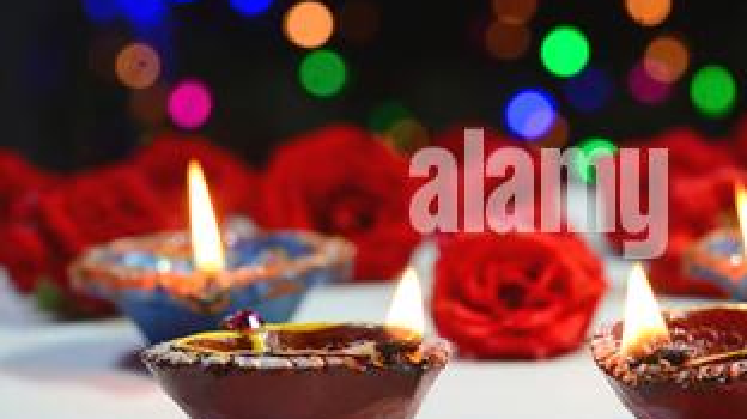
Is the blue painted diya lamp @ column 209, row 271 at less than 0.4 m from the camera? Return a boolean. False
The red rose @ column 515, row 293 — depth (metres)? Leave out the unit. 0.698
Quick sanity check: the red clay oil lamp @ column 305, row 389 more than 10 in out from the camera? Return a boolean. True
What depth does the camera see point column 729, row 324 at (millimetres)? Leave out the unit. 599
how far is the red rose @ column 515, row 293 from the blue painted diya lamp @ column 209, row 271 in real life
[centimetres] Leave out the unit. 9.1
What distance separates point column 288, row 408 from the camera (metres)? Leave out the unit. 0.548
